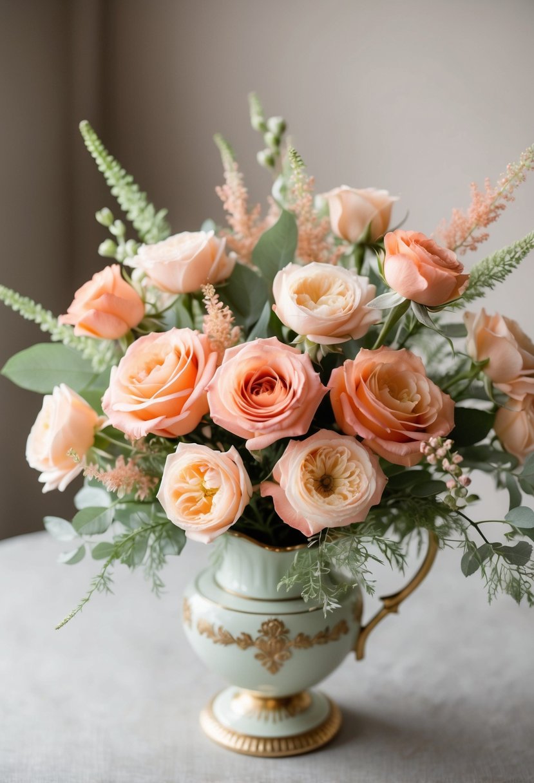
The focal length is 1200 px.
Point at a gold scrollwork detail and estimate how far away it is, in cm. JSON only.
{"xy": [272, 640], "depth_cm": 93.4}
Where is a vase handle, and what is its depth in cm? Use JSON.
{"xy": [397, 597], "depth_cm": 98.3}
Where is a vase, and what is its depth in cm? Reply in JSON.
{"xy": [272, 647], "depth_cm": 93.7}
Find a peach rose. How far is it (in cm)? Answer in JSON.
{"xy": [389, 402], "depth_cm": 82.0}
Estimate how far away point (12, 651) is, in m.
1.100
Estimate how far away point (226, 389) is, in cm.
80.8
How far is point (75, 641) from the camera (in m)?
1.130
